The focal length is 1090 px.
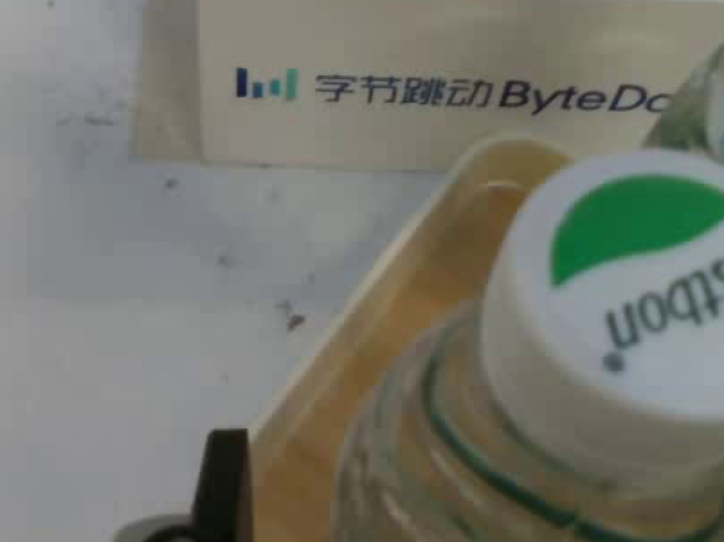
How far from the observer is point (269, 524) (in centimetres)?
28.8

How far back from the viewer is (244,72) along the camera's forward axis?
31.0cm

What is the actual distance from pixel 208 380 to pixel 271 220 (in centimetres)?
5.7

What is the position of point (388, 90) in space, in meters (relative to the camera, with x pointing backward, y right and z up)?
(-0.317, 0.008, 0.052)

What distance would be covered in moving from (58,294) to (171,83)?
0.086m

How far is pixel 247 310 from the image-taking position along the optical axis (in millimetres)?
322

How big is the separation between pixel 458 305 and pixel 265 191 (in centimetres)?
7.1

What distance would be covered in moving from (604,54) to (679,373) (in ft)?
0.682

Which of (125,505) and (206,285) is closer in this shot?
(125,505)

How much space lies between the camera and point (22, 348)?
309 millimetres

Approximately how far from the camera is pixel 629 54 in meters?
0.305

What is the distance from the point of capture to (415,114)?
326 millimetres

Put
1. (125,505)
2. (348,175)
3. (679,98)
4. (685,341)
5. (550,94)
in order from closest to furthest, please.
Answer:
(685,341) < (679,98) < (125,505) < (550,94) < (348,175)

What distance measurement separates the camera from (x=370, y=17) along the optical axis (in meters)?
0.291

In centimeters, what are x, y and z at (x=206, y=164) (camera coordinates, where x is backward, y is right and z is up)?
(-34.7, -5.0, 3.4)

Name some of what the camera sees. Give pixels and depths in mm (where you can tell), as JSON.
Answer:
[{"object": "box", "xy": [467, 81], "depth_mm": 315}, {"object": "cap", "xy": [656, 310], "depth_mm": 116}, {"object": "bottle", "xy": [557, 506]}]

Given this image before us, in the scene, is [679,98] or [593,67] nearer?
[679,98]

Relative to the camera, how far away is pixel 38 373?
1.004ft
